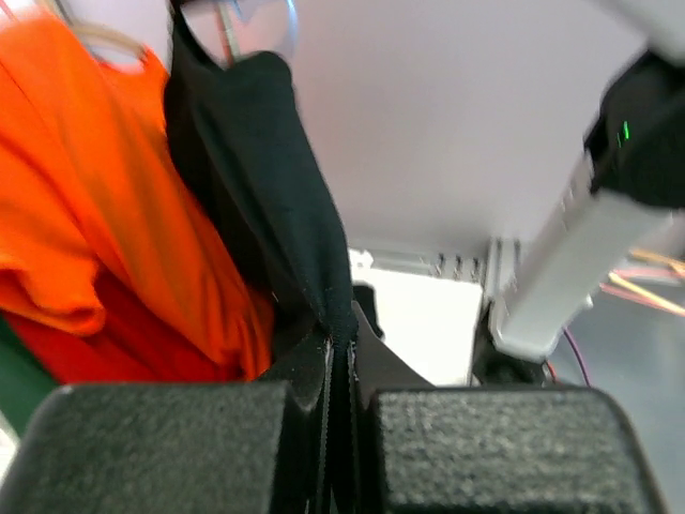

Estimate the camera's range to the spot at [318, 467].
6.0 cm
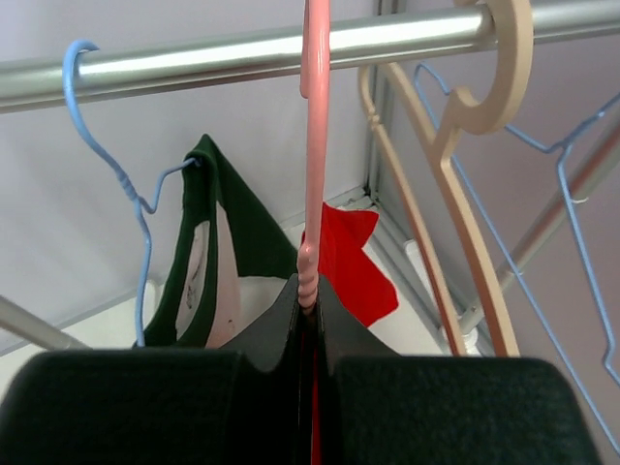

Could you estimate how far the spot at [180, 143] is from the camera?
52.7 cm
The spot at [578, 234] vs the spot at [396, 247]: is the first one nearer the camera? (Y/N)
Y
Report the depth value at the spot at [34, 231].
51.6 cm
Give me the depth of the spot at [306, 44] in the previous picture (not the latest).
61.5 cm
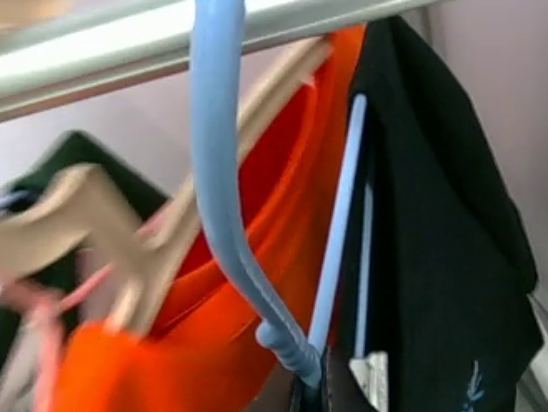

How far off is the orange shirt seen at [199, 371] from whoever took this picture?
24.1 cm
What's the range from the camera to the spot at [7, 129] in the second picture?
40.9 cm
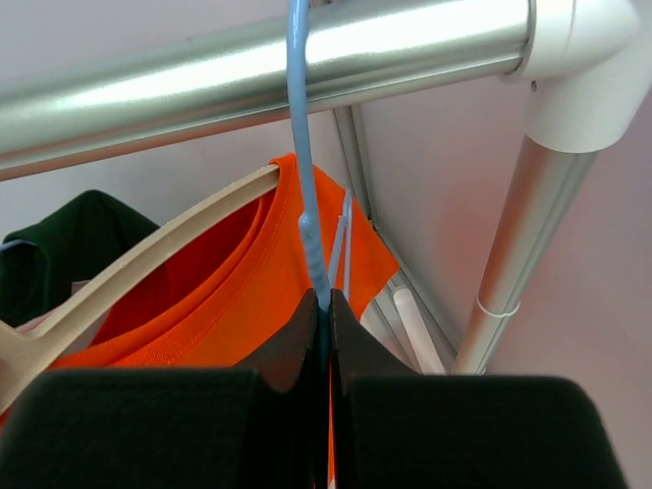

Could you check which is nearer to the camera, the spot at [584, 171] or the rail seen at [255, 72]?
the rail seen at [255, 72]
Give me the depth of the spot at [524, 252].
14.8 cm
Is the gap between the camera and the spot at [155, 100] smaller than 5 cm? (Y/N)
N
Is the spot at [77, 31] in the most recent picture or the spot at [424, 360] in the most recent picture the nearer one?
the spot at [77, 31] in the most recent picture
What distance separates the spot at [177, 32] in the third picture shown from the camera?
15.4 cm
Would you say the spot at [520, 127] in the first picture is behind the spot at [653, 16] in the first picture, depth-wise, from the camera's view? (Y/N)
Y
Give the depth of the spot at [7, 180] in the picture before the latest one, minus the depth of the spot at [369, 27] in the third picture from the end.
40.2 cm
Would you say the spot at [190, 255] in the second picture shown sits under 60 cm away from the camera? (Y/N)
Y
